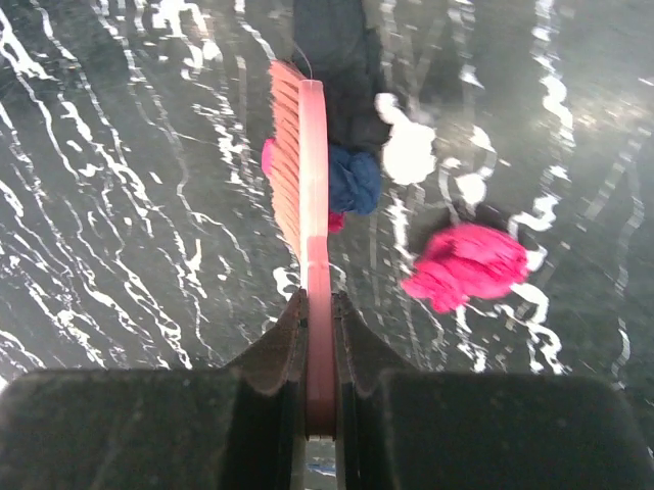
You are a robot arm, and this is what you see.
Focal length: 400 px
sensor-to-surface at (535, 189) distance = 226 mm.
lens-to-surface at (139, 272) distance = 365 mm.
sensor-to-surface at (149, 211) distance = 319 mm.
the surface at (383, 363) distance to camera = 82 mm.
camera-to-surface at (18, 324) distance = 488 mm.
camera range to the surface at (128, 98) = 266 mm.
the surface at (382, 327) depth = 319 mm.
